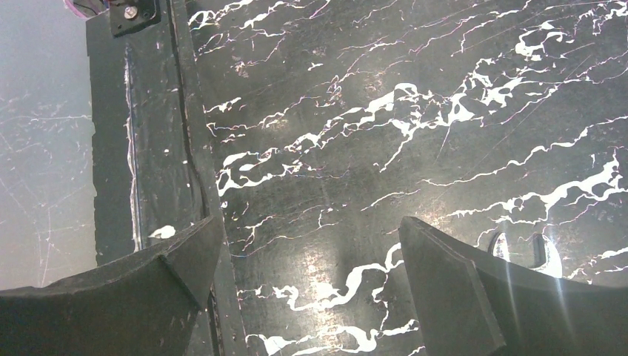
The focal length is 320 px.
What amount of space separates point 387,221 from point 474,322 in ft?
0.642

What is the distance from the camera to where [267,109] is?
1.102 feet

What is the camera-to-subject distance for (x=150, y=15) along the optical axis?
414 mm

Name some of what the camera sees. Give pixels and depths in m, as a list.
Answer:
- silver wrench [552,261]: 0.237 m

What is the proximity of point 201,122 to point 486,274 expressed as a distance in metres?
0.334

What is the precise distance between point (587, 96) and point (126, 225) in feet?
1.472

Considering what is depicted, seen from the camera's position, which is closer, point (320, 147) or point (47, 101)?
point (320, 147)

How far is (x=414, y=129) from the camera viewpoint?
0.292 metres

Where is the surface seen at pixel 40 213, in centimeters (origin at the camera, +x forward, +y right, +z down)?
(37.2, -32.1, 3.8)

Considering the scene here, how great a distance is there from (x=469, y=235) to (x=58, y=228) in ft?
1.403

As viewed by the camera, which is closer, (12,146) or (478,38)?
(478,38)

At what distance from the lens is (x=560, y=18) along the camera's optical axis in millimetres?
286

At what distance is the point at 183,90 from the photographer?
1.227 ft

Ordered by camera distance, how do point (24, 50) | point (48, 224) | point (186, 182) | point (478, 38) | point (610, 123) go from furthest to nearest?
point (24, 50) > point (48, 224) > point (186, 182) > point (478, 38) > point (610, 123)

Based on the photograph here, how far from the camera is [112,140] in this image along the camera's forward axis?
374mm

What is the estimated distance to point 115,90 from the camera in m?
0.395

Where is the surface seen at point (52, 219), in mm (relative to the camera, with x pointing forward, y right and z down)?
(365, -302, 44)

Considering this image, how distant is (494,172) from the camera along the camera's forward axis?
265mm
